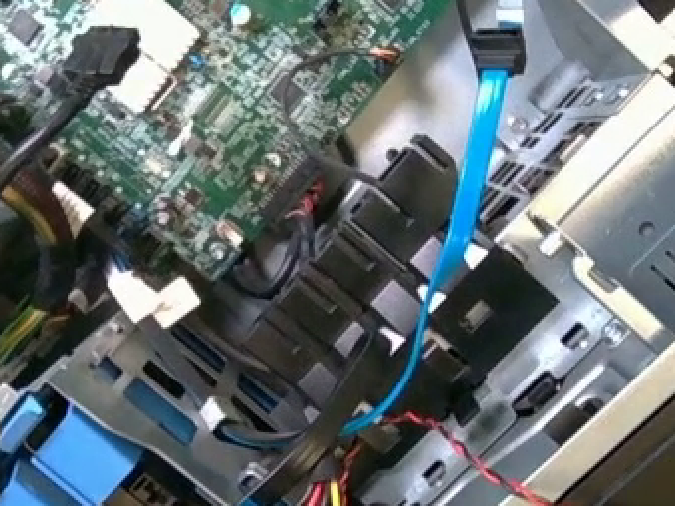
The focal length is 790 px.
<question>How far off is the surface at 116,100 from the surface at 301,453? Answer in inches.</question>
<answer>8.2 in.</answer>
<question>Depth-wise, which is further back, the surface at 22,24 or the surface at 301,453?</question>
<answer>The surface at 22,24.</answer>
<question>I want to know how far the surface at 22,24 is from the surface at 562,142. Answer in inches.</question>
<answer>9.1 in.</answer>
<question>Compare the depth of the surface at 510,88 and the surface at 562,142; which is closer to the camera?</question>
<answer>The surface at 562,142.</answer>
